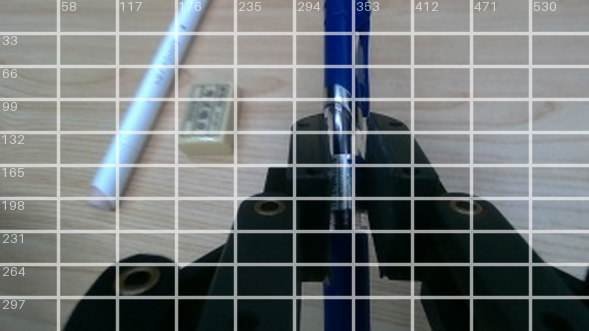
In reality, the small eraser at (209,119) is 24 millimeters wide.
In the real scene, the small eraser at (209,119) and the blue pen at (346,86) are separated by 74 millimeters, point to point.
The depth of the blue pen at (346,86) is 116 millimeters.
